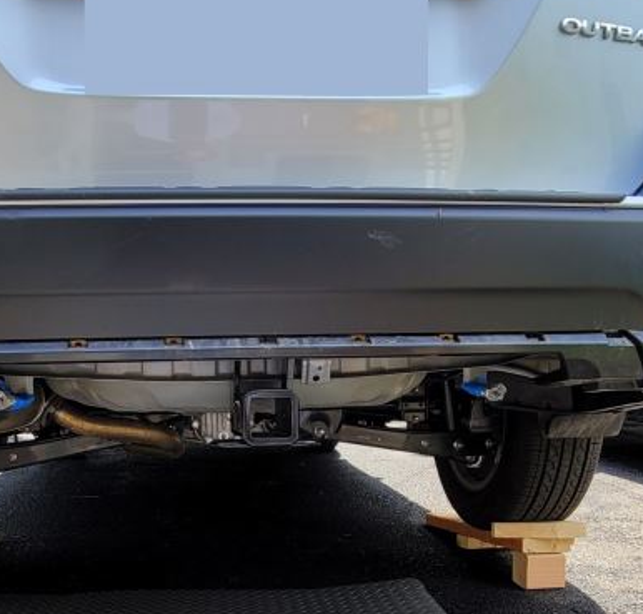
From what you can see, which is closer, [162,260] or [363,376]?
[162,260]

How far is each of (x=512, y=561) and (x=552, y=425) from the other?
2.97ft

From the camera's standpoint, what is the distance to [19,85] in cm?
121

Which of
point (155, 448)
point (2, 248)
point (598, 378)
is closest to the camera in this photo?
point (2, 248)

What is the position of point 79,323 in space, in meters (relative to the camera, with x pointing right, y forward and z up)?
(-0.36, 1.18, -0.02)

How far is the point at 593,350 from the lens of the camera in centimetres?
134

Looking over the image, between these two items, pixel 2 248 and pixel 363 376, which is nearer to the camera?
pixel 2 248

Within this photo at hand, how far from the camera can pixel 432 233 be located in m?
1.27

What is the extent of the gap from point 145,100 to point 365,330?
1.57 feet

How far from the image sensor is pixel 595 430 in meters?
1.79

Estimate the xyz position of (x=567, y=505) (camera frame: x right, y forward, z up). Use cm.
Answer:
(69, 232, -57)

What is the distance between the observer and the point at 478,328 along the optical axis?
1303 mm

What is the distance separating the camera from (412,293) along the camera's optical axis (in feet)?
4.17

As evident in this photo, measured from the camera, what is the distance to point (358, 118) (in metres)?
1.31

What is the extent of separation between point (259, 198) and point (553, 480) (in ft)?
4.61

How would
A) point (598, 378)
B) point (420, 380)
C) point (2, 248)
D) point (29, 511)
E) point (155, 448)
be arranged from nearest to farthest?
point (2, 248)
point (598, 378)
point (420, 380)
point (155, 448)
point (29, 511)

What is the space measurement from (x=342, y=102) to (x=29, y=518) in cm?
252

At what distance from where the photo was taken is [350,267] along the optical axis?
1.25 metres

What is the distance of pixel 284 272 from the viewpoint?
123 cm

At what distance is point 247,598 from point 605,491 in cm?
232

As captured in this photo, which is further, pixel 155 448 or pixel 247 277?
pixel 155 448

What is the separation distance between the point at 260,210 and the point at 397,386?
0.57 meters

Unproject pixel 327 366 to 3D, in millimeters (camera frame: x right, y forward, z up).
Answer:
(8, 1475, -112)
